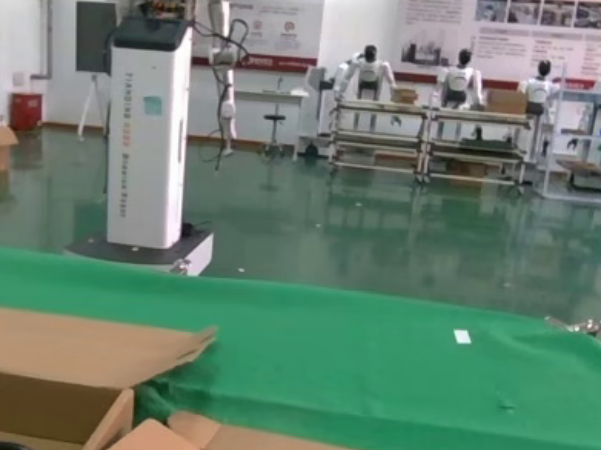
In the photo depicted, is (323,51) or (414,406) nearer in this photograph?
(414,406)

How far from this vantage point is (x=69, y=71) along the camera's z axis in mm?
6998

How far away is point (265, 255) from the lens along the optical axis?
3.535m

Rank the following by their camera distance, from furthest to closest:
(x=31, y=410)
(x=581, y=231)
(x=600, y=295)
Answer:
(x=581, y=231) → (x=600, y=295) → (x=31, y=410)

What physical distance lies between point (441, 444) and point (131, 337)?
0.320 meters

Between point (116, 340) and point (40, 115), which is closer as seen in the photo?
point (116, 340)

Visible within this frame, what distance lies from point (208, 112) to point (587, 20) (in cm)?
403.8

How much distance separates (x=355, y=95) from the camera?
6.554 m

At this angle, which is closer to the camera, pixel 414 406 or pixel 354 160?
pixel 414 406

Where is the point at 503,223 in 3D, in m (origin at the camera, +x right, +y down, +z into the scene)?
(1.559, -0.008, 4.789)

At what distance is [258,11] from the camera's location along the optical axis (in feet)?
22.006

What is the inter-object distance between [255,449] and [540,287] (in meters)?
3.331

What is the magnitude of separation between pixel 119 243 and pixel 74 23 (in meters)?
5.313

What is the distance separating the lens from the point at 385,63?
21.066ft

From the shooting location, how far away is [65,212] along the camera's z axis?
13.184ft

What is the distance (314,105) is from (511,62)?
212.6 cm

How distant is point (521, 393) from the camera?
592 millimetres

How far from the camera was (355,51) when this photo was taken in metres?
6.738

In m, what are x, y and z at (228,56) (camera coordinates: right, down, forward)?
(-0.323, -0.747, 2.675)

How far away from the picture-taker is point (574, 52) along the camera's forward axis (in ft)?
21.554

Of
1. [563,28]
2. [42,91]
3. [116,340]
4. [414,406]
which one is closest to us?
[414,406]

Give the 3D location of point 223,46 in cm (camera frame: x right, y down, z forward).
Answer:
(-34.2, -78.5, 266.5)

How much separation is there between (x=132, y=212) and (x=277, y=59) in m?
4.655
